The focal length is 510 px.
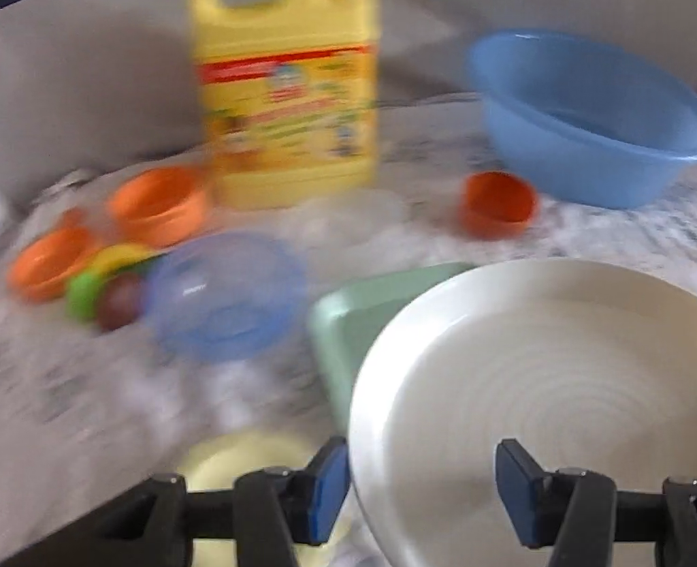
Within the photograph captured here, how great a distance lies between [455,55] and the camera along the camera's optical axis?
547mm

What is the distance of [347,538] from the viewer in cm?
24.0

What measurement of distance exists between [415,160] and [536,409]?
38.7cm

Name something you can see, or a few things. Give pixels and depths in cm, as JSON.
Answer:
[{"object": "yellow detergent jug", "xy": [288, 87], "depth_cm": 39.7}, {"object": "blue basin", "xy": [594, 114], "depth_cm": 55.5}, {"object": "pale yellow bowl", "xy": [233, 456], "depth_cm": 27.3}, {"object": "orange cup", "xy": [499, 206], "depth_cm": 42.7}, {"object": "large white plate", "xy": [580, 380], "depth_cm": 17.7}, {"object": "green square plate", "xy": [363, 315], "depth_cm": 36.1}]

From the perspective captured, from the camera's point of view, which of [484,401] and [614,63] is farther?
[614,63]

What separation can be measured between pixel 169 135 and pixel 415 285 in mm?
373

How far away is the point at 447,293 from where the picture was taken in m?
0.195

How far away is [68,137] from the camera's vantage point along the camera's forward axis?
21.57 inches

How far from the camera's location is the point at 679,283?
0.362 meters

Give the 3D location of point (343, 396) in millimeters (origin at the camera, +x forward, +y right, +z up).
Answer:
(309, -4, -70)

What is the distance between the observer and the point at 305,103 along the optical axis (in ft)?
1.340

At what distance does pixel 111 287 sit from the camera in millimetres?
370

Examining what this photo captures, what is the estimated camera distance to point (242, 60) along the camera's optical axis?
0.379m

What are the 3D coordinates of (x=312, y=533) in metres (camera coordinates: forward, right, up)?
(0.104, -0.010, -0.055)

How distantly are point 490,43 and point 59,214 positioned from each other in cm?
50.5

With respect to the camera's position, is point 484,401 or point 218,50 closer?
point 484,401

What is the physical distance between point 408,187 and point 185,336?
10.55 inches

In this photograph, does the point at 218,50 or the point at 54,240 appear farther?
the point at 54,240
